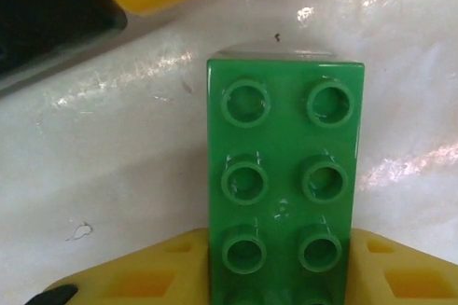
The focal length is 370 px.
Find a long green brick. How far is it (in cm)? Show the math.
Location: (284, 168)
Edges: (209, 193), (353, 193)
Size in pixels = 353 - 209 = 144 px
Actual size ≈ 3.1 cm
Depth = focal length × actual size / size in pixels = 370 × 3.1 / 144 = 8.0 cm
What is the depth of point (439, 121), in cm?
10.0
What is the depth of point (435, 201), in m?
0.105
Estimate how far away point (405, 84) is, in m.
0.096
